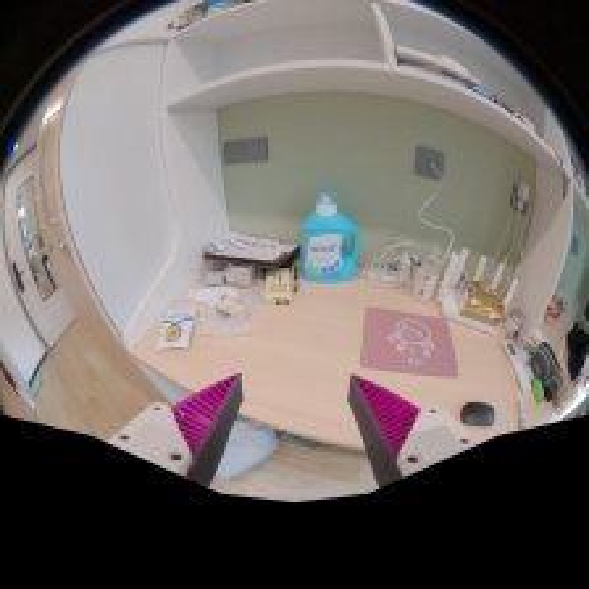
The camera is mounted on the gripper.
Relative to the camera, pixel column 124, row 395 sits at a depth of 1.111 metres.
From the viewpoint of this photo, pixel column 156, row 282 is 0.583 metres away.
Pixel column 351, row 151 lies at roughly 0.575 metres from the camera.
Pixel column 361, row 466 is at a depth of 0.840 metres.
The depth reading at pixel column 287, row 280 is 0.699 metres.
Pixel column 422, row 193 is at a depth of 0.575 metres.
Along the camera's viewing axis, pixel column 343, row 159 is 0.599 metres out.
